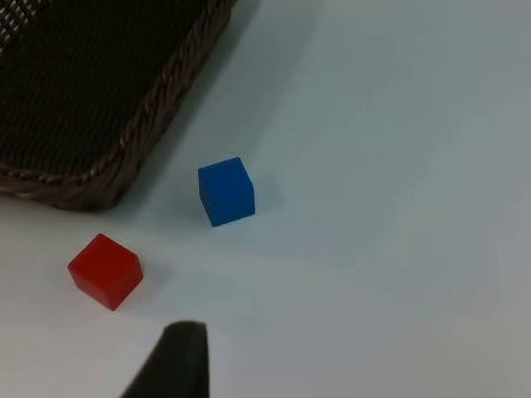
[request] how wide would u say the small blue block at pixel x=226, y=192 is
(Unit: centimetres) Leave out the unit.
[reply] 3.7
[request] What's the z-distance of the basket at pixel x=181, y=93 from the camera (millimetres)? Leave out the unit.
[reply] 515
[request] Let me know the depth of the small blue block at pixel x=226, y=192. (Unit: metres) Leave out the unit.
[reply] 0.462
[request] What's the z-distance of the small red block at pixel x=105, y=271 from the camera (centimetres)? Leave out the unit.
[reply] 43.0
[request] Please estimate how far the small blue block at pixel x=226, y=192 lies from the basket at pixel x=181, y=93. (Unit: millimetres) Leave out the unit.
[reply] 92
